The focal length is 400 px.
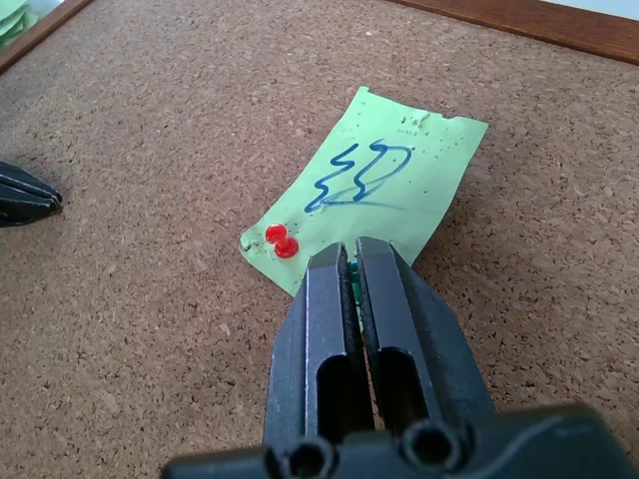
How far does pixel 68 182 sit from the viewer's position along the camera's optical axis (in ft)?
0.563

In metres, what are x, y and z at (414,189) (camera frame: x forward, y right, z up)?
(0.117, 0.029, 0.015)

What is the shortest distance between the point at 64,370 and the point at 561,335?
15.0 centimetres

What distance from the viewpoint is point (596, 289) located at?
10.3cm

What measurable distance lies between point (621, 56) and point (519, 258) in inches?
3.41

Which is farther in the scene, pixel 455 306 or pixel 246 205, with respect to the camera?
pixel 246 205

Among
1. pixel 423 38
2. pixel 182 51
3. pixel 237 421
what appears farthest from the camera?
pixel 182 51

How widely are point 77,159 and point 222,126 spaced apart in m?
0.072

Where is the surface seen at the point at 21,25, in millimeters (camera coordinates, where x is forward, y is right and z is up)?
(261, -198, 144)

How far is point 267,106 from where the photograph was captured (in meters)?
0.164

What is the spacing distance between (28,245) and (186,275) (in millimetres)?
79

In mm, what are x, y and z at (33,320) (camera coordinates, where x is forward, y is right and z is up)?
(141, -103, -30)

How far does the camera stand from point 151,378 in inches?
4.72

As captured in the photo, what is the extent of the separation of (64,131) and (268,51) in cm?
10.7

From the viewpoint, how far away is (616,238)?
0.108 meters

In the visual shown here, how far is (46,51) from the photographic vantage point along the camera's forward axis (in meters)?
0.233

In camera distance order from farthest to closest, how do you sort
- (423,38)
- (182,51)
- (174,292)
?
1. (182,51)
2. (423,38)
3. (174,292)

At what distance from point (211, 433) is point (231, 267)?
0.050m

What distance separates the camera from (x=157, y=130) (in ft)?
0.569

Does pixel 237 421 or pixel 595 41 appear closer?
pixel 237 421

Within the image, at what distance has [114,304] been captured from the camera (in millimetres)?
136

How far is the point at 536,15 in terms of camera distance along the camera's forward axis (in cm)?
15.1
